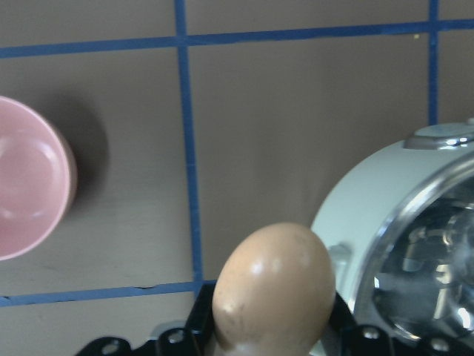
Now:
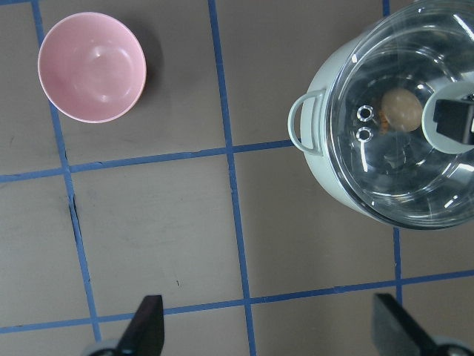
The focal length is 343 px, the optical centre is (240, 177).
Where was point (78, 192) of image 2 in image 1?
out of view
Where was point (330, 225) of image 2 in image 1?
out of view
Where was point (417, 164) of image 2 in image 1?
out of view
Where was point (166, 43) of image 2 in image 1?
[114, 131]
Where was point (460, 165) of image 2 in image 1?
out of view
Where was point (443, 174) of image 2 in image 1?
out of view
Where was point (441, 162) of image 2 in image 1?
out of view
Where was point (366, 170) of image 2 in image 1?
hidden
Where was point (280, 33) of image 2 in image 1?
[280, 126]
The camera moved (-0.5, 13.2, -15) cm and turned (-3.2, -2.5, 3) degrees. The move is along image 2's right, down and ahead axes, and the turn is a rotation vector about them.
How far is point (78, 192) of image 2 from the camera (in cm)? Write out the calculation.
Same point in image 1: out of view, so can't triangulate
Depth ≈ 50.5 cm
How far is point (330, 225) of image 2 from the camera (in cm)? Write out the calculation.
Same point in image 1: out of view, so can't triangulate
Depth ≈ 52.2 cm
